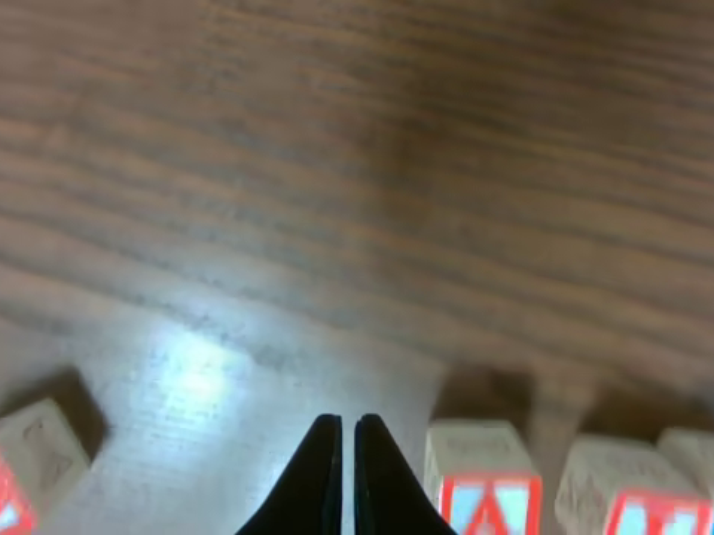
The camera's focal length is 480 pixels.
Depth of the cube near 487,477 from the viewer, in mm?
140 millimeters.
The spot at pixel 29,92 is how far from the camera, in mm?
146 millimeters.
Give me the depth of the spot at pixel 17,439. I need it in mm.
147 millimeters.
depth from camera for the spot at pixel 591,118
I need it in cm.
14.9 centimeters.
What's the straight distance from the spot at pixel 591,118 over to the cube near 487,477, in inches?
4.4 inches.
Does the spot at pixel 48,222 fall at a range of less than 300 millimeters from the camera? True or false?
True.
